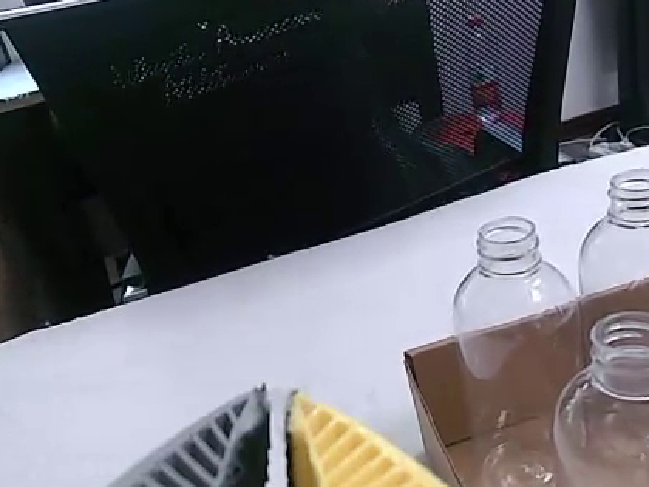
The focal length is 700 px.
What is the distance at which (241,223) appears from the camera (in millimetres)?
758

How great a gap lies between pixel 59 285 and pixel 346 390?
2040 mm

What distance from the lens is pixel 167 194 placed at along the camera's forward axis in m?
0.71

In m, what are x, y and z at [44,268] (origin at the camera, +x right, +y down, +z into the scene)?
(-0.874, 0.077, 2.176)

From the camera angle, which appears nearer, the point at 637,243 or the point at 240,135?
the point at 637,243

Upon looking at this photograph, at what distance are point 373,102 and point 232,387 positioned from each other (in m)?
0.39

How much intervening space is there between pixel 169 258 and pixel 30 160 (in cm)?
156.7

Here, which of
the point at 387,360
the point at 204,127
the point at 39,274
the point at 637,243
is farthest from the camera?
the point at 39,274

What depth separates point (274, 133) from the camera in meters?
0.70

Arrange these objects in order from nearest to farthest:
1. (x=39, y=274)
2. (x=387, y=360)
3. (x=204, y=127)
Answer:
(x=387, y=360) < (x=204, y=127) < (x=39, y=274)

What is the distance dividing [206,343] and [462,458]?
20.4cm

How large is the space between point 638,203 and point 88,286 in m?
2.24

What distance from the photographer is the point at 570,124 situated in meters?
2.60

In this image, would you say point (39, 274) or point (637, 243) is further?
point (39, 274)

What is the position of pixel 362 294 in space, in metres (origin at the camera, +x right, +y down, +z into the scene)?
(0.025, 0.033, 0.455)

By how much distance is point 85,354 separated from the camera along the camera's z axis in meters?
0.48

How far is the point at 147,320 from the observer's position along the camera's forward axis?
19.69 inches

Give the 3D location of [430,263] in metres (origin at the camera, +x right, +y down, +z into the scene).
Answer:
(0.071, 0.013, 0.464)

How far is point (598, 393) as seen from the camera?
0.18m

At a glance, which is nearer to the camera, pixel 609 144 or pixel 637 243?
pixel 637 243

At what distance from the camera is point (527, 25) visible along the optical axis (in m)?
0.69

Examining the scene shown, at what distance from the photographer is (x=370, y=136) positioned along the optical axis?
2.394ft

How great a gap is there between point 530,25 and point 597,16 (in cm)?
195.2
